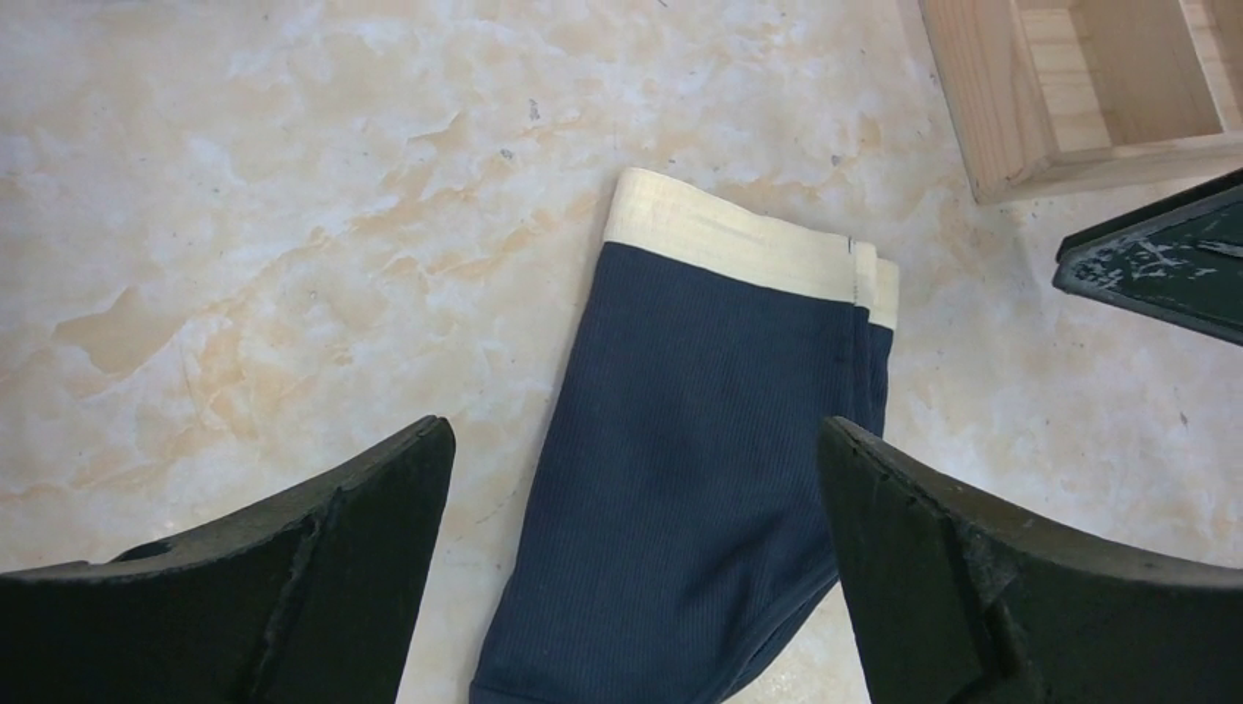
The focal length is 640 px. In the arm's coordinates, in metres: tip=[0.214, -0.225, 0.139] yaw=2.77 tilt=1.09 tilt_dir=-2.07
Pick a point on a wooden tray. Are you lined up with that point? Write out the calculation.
Wooden tray: pixel (1094, 84)
Spot straight below the gripper: (563, 455)
Offset right in the picture ~ 0.313 m
Offset up in the picture ~ 0.223 m
Picture right, in the arm's axes = (cos(yaw), sin(yaw)) = (cos(2.77), sin(2.77)) = (-0.932, 0.363)
Picture up, in the arm's axes = (-sin(yaw), cos(yaw)) = (-0.363, -0.932)
Move = offset right * picture right + offset up * picture up = 0.313 * (-0.932, 0.363) + 0.223 * (-0.363, -0.932) = (-0.373, -0.094) m
Target = tip + move = (0.214, -0.225) + (-0.373, -0.094) = (-0.159, -0.319) m
Length of the move = sqrt((-0.373)**2 + (-0.094)**2) = 0.385 m
Lined up (within 0.02 m)? 0.385 >= 0.02, so no
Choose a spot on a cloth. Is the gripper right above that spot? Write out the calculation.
Cloth: pixel (675, 568)
Spot straight below the gripper: (563, 455)
Offset right in the picture ~ 0.049 m
Offset up in the picture ~ -0.046 m
Picture right, in the arm's axes = (cos(yaw), sin(yaw)) = (cos(2.77), sin(2.77)) = (-0.932, 0.363)
Picture up, in the arm's axes = (-sin(yaw), cos(yaw)) = (-0.363, -0.932)
Move = offset right * picture right + offset up * picture up = 0.049 * (-0.932, 0.363) + (-0.046) * (-0.363, -0.932) = (-0.029, 0.061) m
Target = tip + move = (0.214, -0.225) + (-0.029, 0.061) = (0.185, -0.164) m
Length of the move = sqrt((-0.029)**2 + 0.061**2) = 0.068 m
Lined up (within 0.02 m)? 0.068 >= 0.02, so no
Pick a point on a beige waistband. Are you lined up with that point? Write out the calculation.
Beige waistband: pixel (670, 220)
Spot straight below the gripper: (563, 455)
Offset right in the picture ~ 0.043 m
Offset up in the picture ~ 0.102 m
Picture right, in the arm's axes = (cos(yaw), sin(yaw)) = (cos(2.77), sin(2.77)) = (-0.932, 0.363)
Picture up, in the arm's axes = (-sin(yaw), cos(yaw)) = (-0.363, -0.932)
Move = offset right * picture right + offset up * picture up = 0.043 * (-0.932, 0.363) + 0.102 * (-0.363, -0.932) = (-0.077, -0.079) m
Target = tip + move = (0.214, -0.225) + (-0.077, -0.079) = (0.137, -0.304) m
Length of the move = sqrt((-0.077)**2 + (-0.079)**2) = 0.110 m
Lined up (within 0.02 m)? 0.110 >= 0.02, so no
